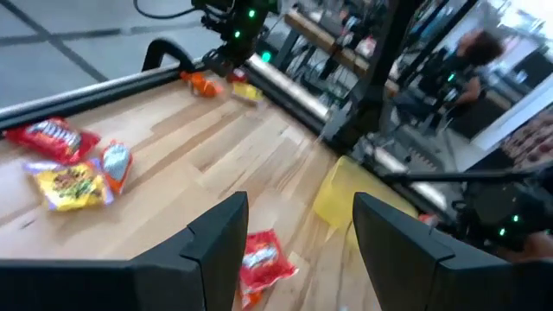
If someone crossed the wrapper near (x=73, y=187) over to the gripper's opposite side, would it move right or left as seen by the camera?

Right

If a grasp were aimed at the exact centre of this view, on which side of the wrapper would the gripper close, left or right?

Right

